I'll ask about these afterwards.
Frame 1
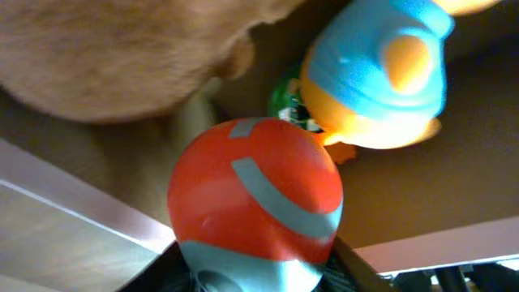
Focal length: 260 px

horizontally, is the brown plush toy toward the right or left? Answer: left
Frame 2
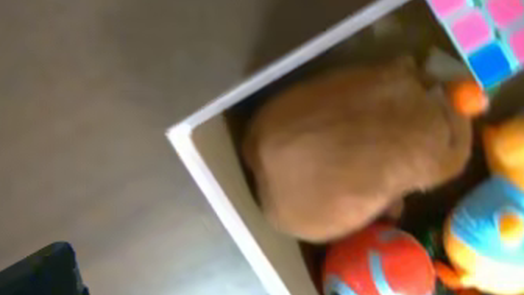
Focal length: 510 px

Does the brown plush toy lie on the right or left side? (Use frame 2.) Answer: right
